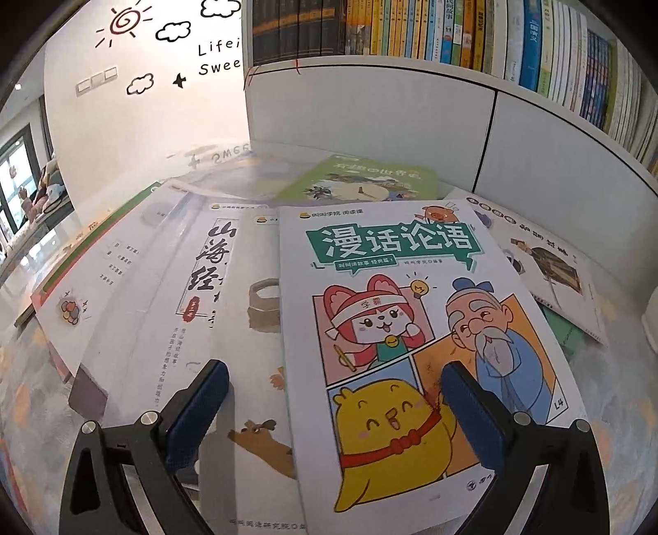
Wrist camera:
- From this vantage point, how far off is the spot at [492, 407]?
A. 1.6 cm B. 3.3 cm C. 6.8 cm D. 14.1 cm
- C.
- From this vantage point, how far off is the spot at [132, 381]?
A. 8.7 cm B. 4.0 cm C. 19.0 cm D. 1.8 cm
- A.
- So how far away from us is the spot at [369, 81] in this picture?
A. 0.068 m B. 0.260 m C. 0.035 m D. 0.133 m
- B.
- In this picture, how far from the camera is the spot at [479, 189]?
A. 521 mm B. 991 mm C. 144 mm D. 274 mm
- D.
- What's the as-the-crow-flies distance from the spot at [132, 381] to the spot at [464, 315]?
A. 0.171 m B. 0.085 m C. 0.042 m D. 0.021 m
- A.
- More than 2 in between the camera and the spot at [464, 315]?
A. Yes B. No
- A.
